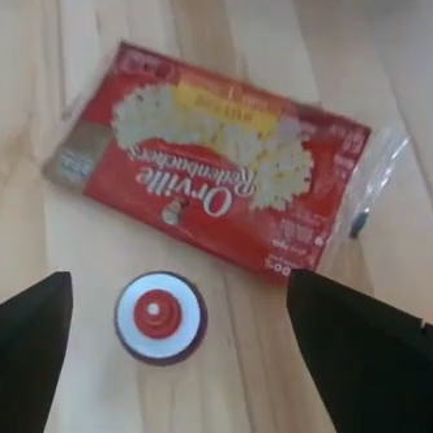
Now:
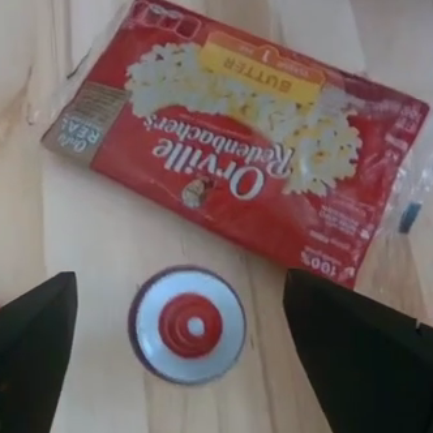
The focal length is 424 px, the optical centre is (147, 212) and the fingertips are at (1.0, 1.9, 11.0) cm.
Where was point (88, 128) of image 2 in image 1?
[81, 161]
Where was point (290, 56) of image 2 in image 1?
[252, 92]
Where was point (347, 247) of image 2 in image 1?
[304, 253]
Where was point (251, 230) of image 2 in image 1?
[223, 242]
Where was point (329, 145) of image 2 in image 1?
[286, 166]
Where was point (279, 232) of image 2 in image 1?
[247, 243]
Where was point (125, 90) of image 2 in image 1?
[112, 127]
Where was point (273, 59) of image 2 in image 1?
[237, 95]
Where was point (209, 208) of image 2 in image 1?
[186, 224]
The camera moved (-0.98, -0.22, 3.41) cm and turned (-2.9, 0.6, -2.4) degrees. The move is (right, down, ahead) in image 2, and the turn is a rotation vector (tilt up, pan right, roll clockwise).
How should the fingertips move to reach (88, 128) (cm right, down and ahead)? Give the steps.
In image 1: (81, 161)
Lens distortion: small
Without the rotation = (81, 161) rotated by (2.9, -0.6, 2.4) degrees = (79, 136)
Parallax in x = 79 - 88 = -9 px, too small to triangulate
Depth ~ 20.8 cm
Right of the camera = (x - centre x) * depth / focal length = (88 - 147) * 20.8 / 424 = -2.9 cm
Down from the camera = (y - centre y) * depth / focal length = (128 - 212) * 20.8 / 424 = -4.1 cm
Offset = (right, down, depth) - fingertips = (-2.9, -4.1, 20.8) - (1.0, 1.9, 11.0) = (-3.9, -6.0, 9.8) cm
Would the fingertips close on that exact spot? no
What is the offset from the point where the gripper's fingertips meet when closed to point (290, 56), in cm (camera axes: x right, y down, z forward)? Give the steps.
In image 1: (252, 92)
Lens distortion: small
Without the rotation = (252, 92) rotated by (2.9, -0.6, 2.4) degrees = (254, 73)
Parallax in x = 254 - 290 = -36 px
Pixels from centre = 254 - 147 = 107 px
Depth = (focal length * move right - pixels from centre * move ahead) / parallax = (424 * (-0.98) - 107 * 3.41) / (-36) = (-415.52 - 364.87) / (-36) = -780.39 / (-36) = 21.7 cm
Right of the camera = (x - centre x) * depth / focal length = (290 - 147) * 21.7 / 424 = 7.3 cm
Down from the camera = (y - centre y) * depth / focal length = (56 - 212) * 21.7 / 424 = -8.0 cm
Offset = (right, down, depth) - fingertips = (7.3, -8.0, 21.7) - (1.0, 1.9, 11.0) = (6.3, -9.9, 10.7) cm
Would the fingertips close on that exact spot? no
